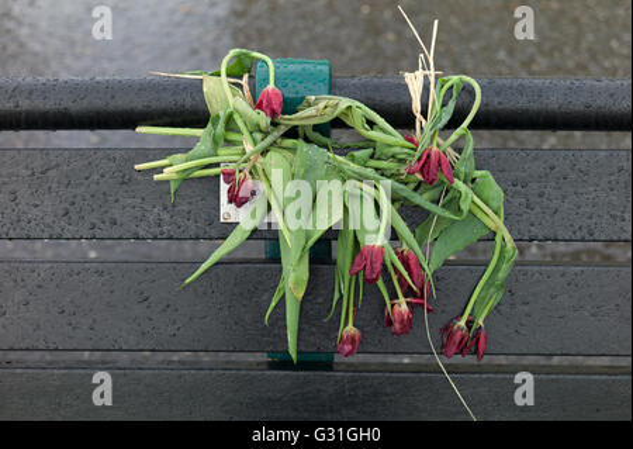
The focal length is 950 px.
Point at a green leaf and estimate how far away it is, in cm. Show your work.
Location: (290, 299)
Edge pixels: (280, 231), (296, 362)
Size in pixels = sqrt((296 - 280)^2 + (362 - 231)^2) = 132 px
Actual size ≈ 14.3 cm
Distance = focal length * actual size / size in pixels = 950 * 14.3 / 132 = 102.9 cm
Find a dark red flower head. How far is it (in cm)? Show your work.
Location: (432, 166)
Edge pixels: (410, 165), (452, 169)
Size in pixels = sqrt((452 - 410)^2 + (169 - 165)^2) = 42 px
Actual size ≈ 4.6 cm
Distance = focal length * actual size / size in pixels = 950 * 4.6 / 42 = 104.0 cm
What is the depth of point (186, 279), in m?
1.146
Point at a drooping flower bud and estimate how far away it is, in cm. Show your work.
Location: (403, 314)
Edge pixels: (386, 327), (425, 300)
Size in pixels = sqrt((425 - 386)^2 + (327 - 300)^2) = 47 px
Actual size ≈ 5.3 cm
Distance = focal length * actual size / size in pixels = 950 * 5.3 / 47 = 107.1 cm
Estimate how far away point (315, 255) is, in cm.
116.1
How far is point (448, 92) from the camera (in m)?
1.106
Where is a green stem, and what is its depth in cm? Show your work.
Location: (483, 279)
Edge pixels: (462, 324), (500, 232)
Size in pixels = sqrt((500 - 462)^2 + (324 - 232)^2) = 100 px
Actual size ≈ 11.3 cm
Distance = focal length * actual size / size in pixels = 950 * 11.3 / 100 = 107.3 cm
